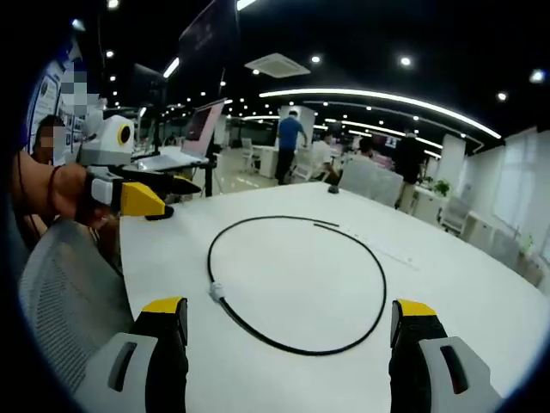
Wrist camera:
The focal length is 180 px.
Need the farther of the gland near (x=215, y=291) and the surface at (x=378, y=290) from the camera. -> the surface at (x=378, y=290)
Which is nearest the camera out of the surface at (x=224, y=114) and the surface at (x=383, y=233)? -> the surface at (x=383, y=233)
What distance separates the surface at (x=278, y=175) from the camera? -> 405.6 cm
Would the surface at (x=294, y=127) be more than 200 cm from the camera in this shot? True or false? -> true
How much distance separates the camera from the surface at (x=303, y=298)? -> 29.8 cm
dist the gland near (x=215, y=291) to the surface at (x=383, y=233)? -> 60.6 cm
